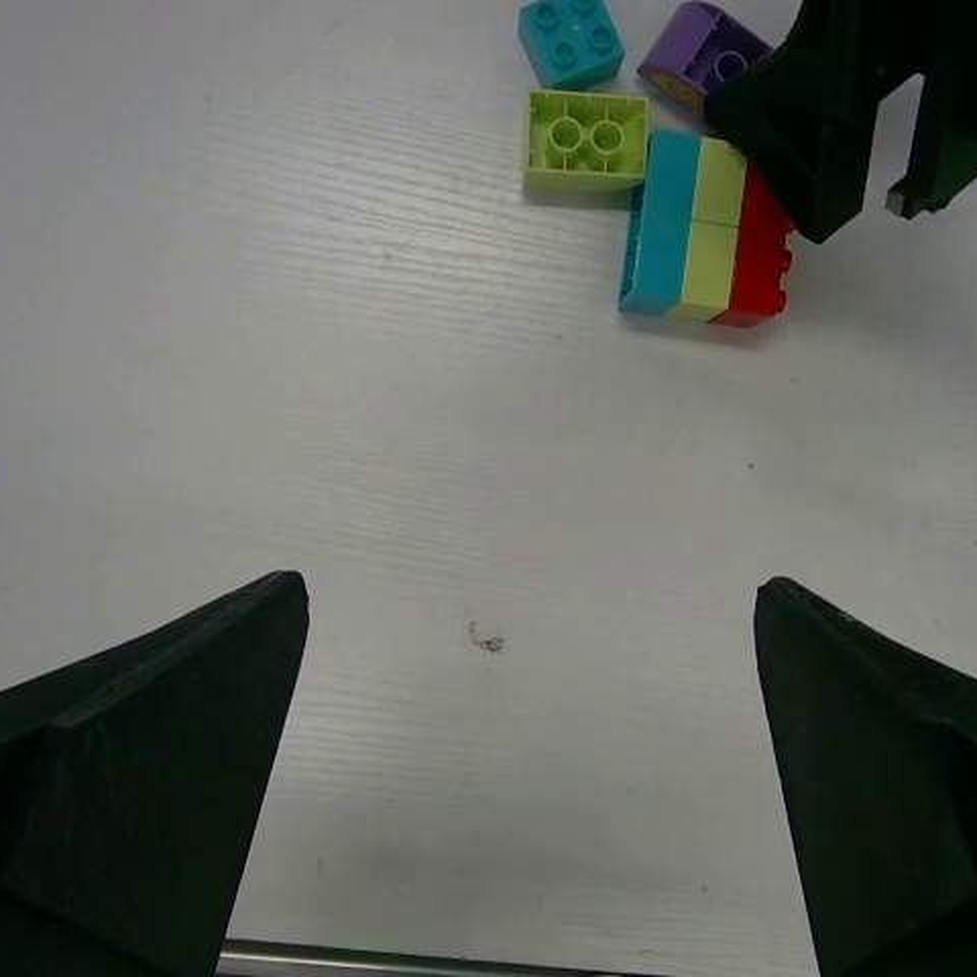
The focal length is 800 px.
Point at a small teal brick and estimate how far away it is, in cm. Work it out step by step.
Position in the image: (664, 202)
Edges: (632, 219), (690, 226)
Size in the image = √((690 − 632)² + (226 − 219)²) = 58 px
Physical size ≈ 2.2 cm
Distance from the camera = focal length × physical size / size in the image = 800 × 2.2 / 58 = 30.3 cm
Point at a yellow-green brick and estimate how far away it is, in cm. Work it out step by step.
Position in the image: (721, 167)
Edges: (715, 222), (725, 144)
Size in the image = √((725 − 715)² + (222 − 144)²) = 79 px
Physical size ≈ 3.0 cm
Distance from the camera = focal length × physical size / size in the image = 800 × 3.0 / 79 = 30.4 cm
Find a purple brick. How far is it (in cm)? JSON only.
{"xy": [705, 49], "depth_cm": 31.0}
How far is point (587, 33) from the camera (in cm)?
30.4
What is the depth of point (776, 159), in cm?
27.6
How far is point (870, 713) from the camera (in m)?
0.092
